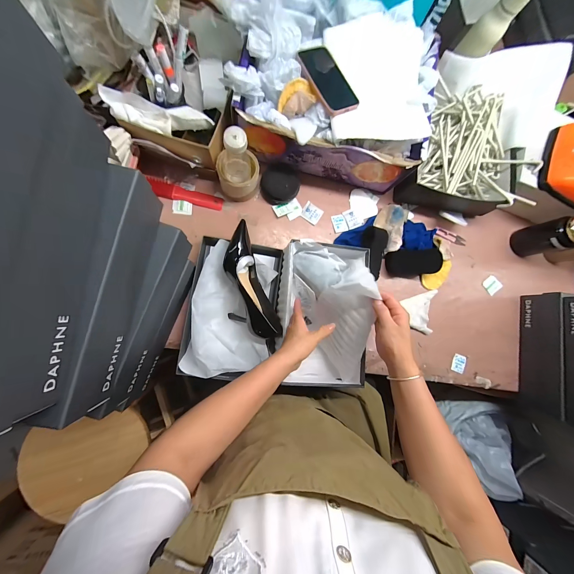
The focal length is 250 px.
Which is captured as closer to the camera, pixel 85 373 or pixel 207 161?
pixel 85 373

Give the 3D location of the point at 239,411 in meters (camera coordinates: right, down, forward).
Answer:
(-0.068, 0.177, 0.349)

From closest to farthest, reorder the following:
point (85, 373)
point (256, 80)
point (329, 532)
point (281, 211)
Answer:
point (329, 532) → point (85, 373) → point (256, 80) → point (281, 211)

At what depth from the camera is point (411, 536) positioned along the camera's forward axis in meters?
0.219

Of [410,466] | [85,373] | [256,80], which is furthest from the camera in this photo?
[256,80]

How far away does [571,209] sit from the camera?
1.851ft

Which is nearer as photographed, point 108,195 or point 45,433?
point 108,195

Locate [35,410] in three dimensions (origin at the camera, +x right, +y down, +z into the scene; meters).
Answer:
(-0.233, 0.114, 0.228)

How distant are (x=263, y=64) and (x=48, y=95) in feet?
1.373

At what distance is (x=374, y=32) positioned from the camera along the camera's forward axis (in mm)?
492

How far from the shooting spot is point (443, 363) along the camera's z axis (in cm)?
63.7

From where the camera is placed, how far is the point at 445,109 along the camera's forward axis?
2.034ft

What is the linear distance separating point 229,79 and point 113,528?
2.018 ft

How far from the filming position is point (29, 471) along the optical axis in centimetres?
54.0

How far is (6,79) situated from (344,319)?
19.29 inches

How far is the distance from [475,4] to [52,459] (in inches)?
58.88

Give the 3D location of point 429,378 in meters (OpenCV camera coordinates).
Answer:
(0.362, 0.233, 0.626)

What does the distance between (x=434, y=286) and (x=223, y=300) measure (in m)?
0.537

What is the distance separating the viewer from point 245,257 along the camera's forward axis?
1.690 feet

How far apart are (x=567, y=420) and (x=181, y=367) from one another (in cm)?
87.4

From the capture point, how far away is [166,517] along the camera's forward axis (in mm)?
204

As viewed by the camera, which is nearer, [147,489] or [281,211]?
[147,489]

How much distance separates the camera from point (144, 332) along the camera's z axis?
399 mm
